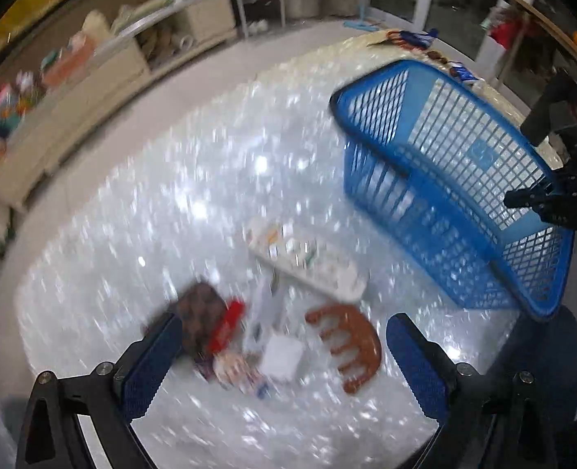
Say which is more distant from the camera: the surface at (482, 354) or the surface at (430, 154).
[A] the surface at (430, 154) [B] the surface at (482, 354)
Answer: [A] the surface at (430, 154)
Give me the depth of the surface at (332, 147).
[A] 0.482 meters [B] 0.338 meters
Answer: [B] 0.338 meters
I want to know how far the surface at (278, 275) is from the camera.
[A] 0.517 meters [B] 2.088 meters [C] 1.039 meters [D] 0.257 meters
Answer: [D] 0.257 meters
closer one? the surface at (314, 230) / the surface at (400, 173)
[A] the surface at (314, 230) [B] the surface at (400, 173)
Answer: [B] the surface at (400, 173)
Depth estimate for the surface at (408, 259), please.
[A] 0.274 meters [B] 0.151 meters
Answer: [A] 0.274 meters
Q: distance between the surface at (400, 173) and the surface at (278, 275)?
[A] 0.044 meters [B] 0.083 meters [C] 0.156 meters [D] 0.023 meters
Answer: [C] 0.156 meters
